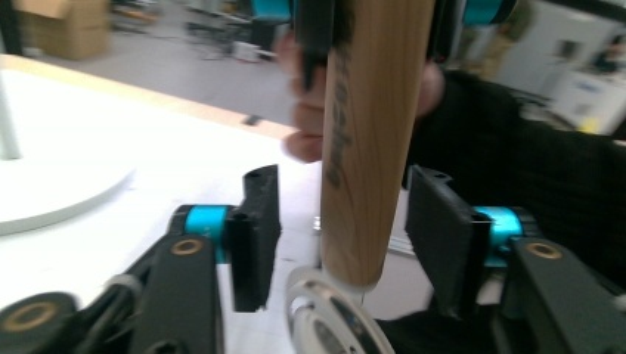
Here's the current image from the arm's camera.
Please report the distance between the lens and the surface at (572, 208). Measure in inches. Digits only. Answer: 9.5
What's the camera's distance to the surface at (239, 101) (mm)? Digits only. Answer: 2235
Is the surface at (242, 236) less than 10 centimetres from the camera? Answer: yes
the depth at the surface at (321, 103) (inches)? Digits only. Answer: 6.3
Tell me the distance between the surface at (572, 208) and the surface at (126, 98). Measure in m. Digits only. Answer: 0.579
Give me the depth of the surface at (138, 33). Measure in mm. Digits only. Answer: 3011
